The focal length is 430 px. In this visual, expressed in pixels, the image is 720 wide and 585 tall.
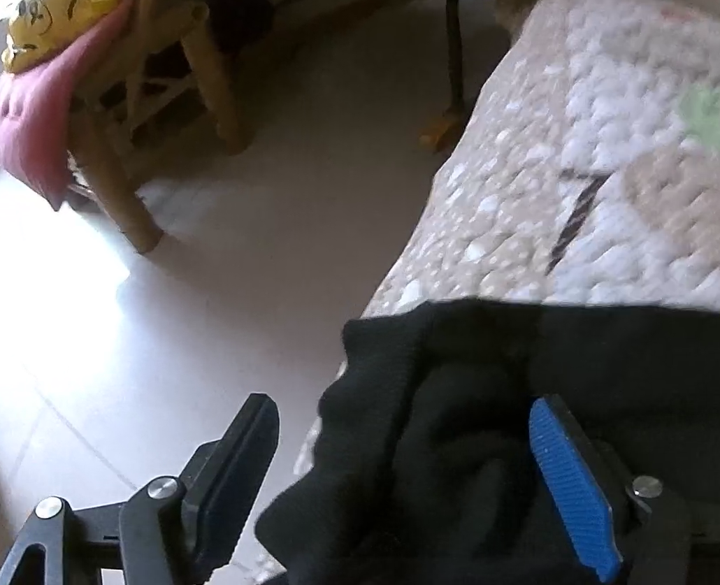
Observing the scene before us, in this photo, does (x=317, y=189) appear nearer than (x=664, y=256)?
No

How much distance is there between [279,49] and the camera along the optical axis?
0.965 m

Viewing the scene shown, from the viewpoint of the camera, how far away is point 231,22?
92.6 cm

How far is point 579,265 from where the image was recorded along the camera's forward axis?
154 mm

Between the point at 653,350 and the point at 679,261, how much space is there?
49mm

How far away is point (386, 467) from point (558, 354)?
2.70 inches

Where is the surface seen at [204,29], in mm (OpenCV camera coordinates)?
(-252, -402, 544)

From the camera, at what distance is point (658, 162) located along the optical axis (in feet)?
0.547

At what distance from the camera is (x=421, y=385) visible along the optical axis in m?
0.130

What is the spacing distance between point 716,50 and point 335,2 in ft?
3.856

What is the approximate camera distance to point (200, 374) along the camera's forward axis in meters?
0.535

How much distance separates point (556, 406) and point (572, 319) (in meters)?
0.051

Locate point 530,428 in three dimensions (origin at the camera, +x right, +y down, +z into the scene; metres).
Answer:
(0.045, 0.037, 0.105)

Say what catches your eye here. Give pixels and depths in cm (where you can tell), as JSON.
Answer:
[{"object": "pink cloth", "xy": [36, 115]}, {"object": "pale tiled floor", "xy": [238, 262], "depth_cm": 61.7}, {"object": "wooden chair", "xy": [175, 45]}, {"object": "black knit pants", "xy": [686, 409], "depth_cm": 10.5}]

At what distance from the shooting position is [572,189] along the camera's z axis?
0.175 m

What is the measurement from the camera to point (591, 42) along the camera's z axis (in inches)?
9.34

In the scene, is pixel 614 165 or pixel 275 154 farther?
pixel 275 154

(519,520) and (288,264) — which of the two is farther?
(288,264)
